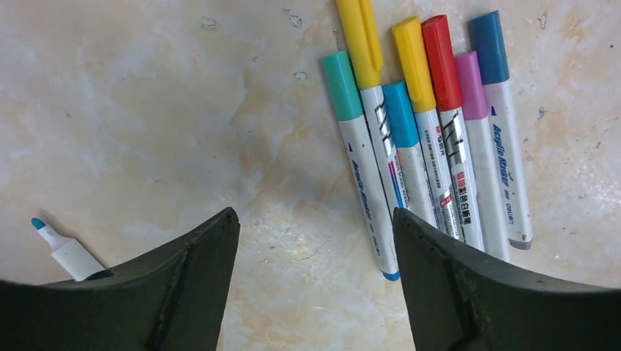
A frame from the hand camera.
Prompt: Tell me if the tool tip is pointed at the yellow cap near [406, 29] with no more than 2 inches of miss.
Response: nope

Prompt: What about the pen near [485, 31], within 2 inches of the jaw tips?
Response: nope

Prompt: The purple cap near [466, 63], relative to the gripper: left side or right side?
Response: right

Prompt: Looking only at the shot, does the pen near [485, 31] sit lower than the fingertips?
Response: nope

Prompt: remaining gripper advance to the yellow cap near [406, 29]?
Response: 2 inches

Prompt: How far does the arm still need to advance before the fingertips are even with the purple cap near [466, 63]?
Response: 2 inches

